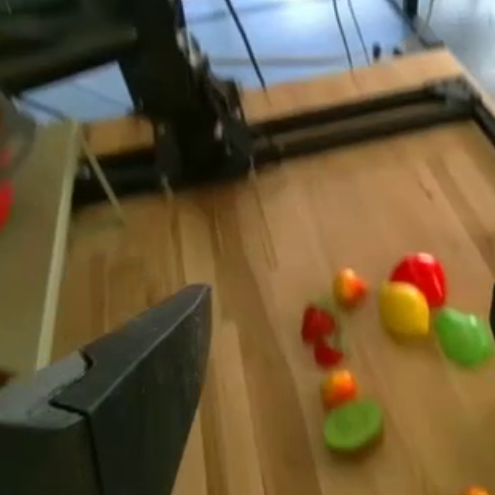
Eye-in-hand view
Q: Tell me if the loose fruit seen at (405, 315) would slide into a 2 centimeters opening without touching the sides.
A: No.
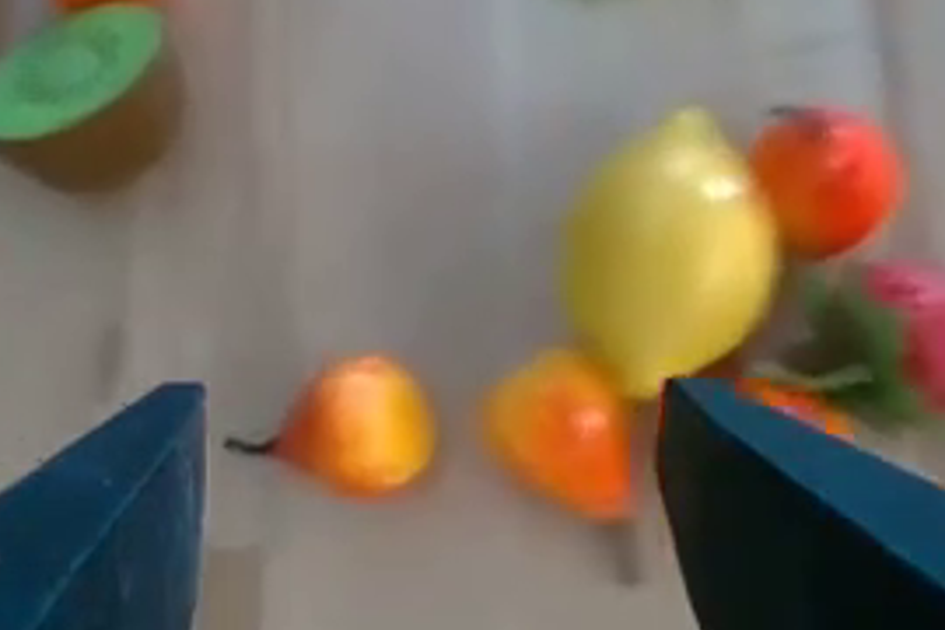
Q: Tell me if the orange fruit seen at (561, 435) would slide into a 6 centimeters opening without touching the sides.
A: Yes.
